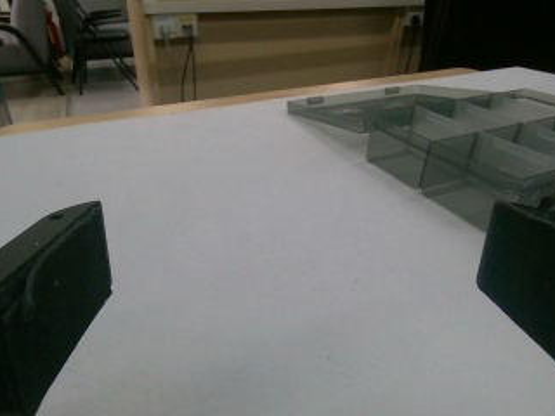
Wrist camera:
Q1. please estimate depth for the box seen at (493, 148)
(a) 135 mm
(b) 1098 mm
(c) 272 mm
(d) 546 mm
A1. (c) 272 mm

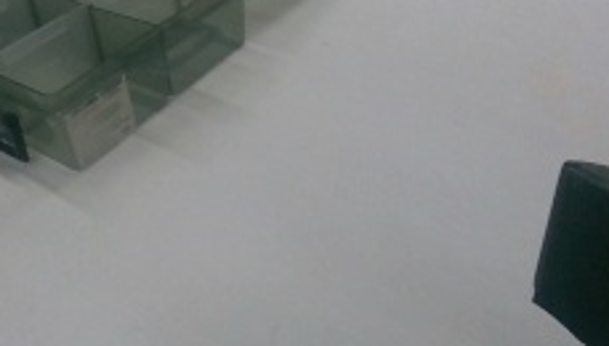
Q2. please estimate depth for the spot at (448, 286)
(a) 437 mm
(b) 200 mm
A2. (b) 200 mm

